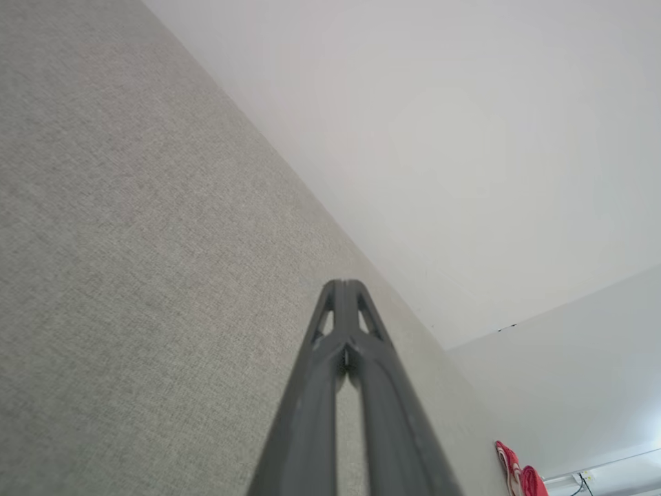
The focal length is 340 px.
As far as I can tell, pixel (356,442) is 26.0cm from the camera.
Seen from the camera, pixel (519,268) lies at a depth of 71.7cm.
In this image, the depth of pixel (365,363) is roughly 7.4cm.
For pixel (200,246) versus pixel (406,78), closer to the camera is pixel (200,246).
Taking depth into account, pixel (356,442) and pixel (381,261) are 49.5cm apart.
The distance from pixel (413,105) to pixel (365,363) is 54.9cm.
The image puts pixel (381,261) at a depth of 73.2cm.
